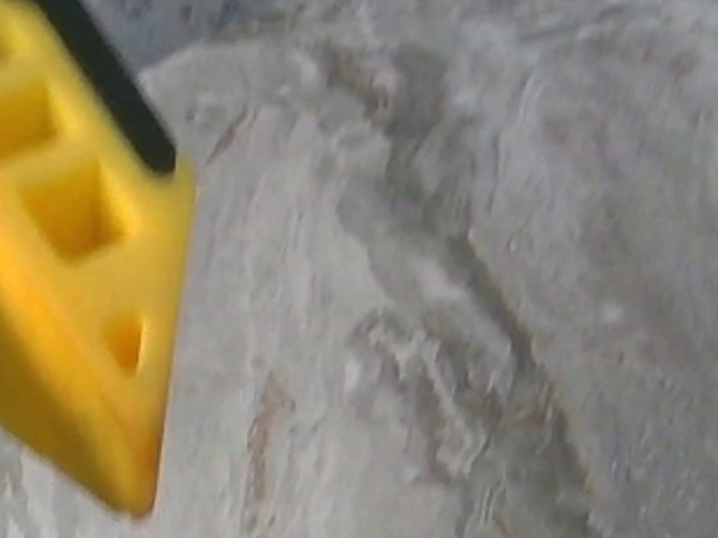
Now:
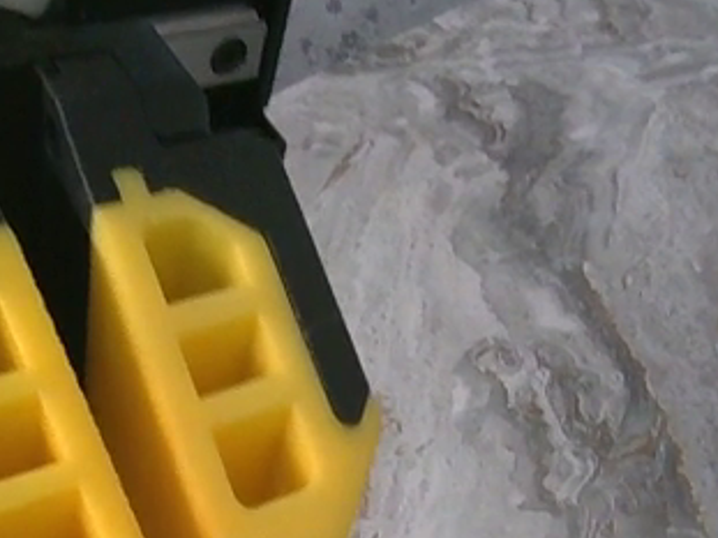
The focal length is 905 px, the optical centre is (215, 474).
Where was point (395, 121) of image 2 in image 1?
[278, 90]
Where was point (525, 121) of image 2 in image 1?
[406, 87]
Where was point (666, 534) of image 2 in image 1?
[556, 502]
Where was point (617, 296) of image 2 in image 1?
[502, 263]
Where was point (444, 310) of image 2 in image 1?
[333, 284]
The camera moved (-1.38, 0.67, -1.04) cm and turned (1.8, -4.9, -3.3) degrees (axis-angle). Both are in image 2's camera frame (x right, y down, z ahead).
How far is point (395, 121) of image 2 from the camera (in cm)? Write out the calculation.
Match in image 1: (278, 90)
Lens distortion: small
Corrected for the turn = (278, 90) rotated by (-1.8, 4.9, 3.3) degrees = (376, 126)
Disparity in x = 376 - 395 = -19 px
Pixels from centre = 376 - 215 = 161 px
Depth = (focal length * move right - pixels from centre * move ahead) / disparity = (905 * (-1.38) - 161 * (-1.04)) / (-19) = (-1248.9 - (-167.44)) / (-19) = -1081.46 / (-19) = 56.9 cm
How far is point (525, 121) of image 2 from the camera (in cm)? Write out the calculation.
Match in image 1: (406, 87)
Lens distortion: small
Corrected for the turn = (406, 87) rotated by (-1.8, 4.9, 3.3) degrees = (507, 126)
Disparity in x = 507 - 525 = -18 px
Pixels from centre = 507 - 215 = 292 px
Depth = (focal length * move right - pixels from centre * move ahead) / disparity = (905 * (-1.38) - 292 * (-1.04)) / (-18) = (-1248.9 - (-303.68)) / (-18) = -945.22 / (-18) = 52.5 cm
